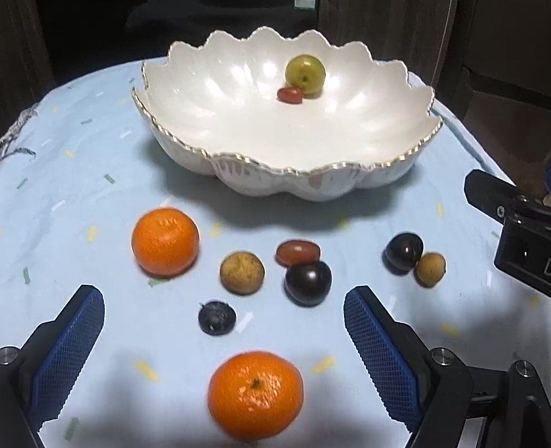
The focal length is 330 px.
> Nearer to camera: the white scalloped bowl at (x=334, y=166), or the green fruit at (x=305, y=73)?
white scalloped bowl
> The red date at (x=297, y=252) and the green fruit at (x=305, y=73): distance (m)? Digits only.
0.228
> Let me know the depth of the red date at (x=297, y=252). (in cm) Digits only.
21.5
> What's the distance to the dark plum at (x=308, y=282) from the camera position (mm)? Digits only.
195
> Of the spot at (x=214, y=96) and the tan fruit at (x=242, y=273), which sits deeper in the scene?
spot at (x=214, y=96)
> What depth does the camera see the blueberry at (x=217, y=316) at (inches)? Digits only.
7.1
